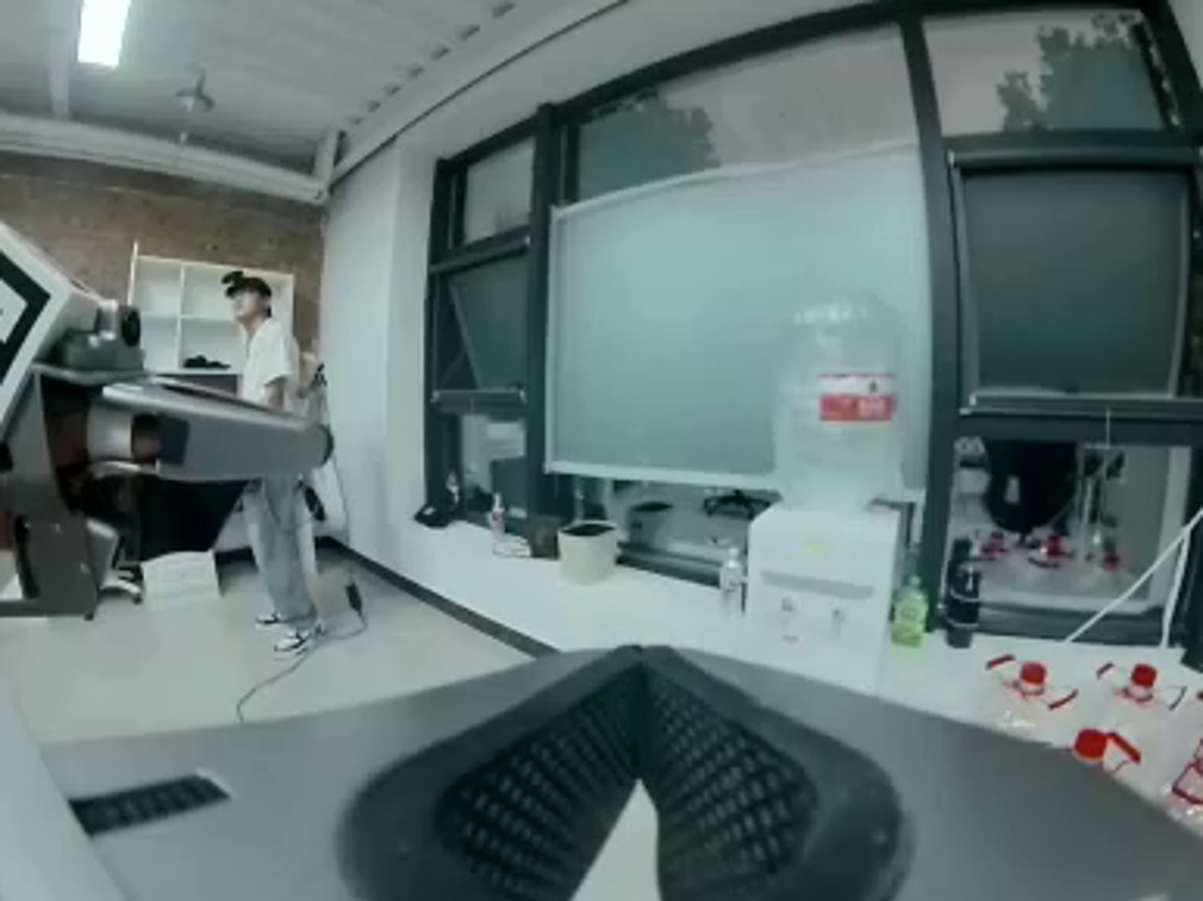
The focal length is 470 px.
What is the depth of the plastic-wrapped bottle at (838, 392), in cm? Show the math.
True size ≈ 42.1 cm
Edge pixels: (838, 303), (838, 509)
Size in the image = 509 - 303 = 206 px
Distance = focal length × true size / size in the image = 470 × 42.1 / 206 = 96.1 cm
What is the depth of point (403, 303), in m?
2.460
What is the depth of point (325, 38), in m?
1.650
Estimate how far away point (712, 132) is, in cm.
173.2
